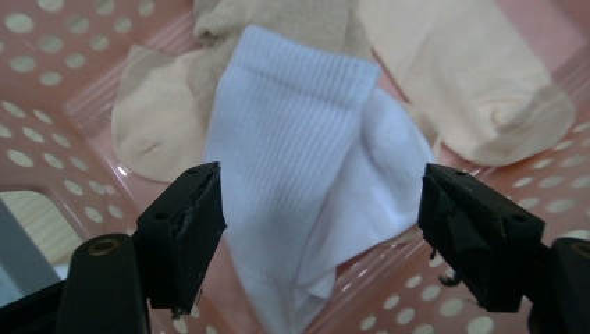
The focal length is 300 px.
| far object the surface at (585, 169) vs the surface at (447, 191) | The surface at (585, 169) |
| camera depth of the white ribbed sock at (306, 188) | 0.130 metres |
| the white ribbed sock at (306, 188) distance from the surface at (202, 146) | 0.071 metres |
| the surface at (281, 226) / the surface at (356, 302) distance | 0.068 metres |
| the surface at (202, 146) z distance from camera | 0.168 metres |
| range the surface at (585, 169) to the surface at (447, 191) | 0.093 metres |
